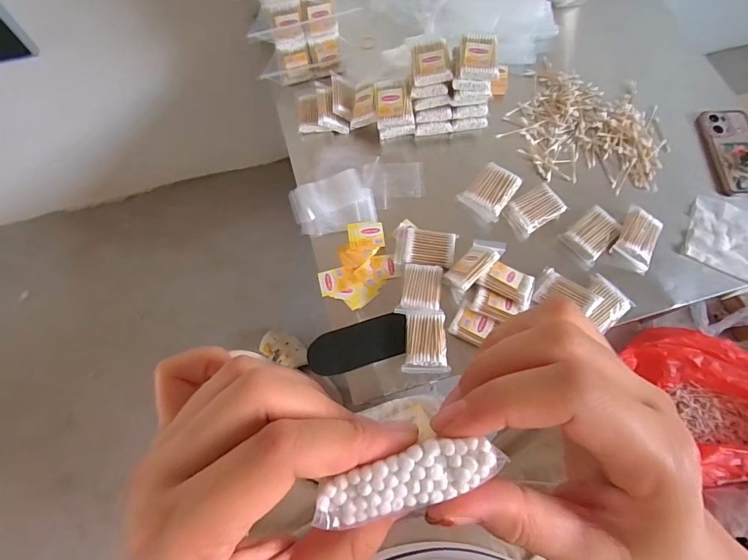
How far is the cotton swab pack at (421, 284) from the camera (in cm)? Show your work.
Edge pixels: (421, 264), (421, 310)
True size: about 6.7 cm
Apparent size = 310 - 264 = 46 px
Focal length: about 410 px
Distance from the camera = focal length * true size / apparent size = 410 * 6.7 / 46 = 59.7 cm
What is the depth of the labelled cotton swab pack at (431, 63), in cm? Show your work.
Edge pixels: (431, 41), (431, 84)
True size: about 6.7 cm
Apparent size = 84 - 41 = 43 px
Distance from the camera = focal length * true size / apparent size = 410 * 6.7 / 43 = 63.9 cm
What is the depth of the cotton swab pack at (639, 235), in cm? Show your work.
Edge pixels: (649, 213), (622, 268)
True size: about 9.2 cm
Apparent size = sqrt((649 - 622)^2 + (268 - 213)^2) = 61 px
Distance from the camera = focal length * true size / apparent size = 410 * 9.2 / 61 = 61.8 cm
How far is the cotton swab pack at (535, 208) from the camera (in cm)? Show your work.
Edge pixels: (510, 226), (557, 195)
True size: about 8.9 cm
Apparent size = sqrt((557 - 510)^2 + (226 - 195)^2) = 56 px
Distance from the camera = focal length * true size / apparent size = 410 * 8.9 / 56 = 65.2 cm
